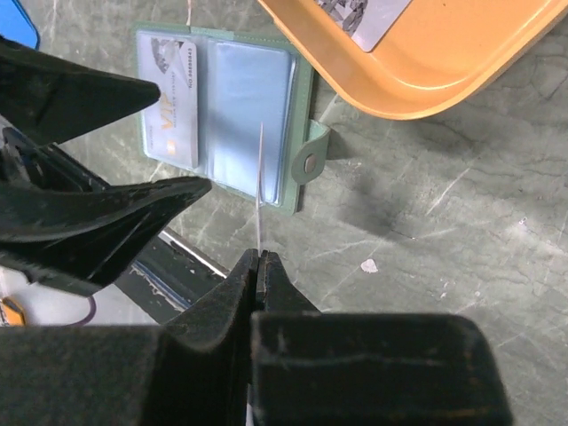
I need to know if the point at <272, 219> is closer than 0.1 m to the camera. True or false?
false

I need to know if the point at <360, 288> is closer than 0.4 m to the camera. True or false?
true

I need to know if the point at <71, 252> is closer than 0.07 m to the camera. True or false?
false

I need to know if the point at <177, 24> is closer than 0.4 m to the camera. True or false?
true

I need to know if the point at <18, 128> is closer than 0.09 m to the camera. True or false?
false

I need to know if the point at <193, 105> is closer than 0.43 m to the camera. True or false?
true

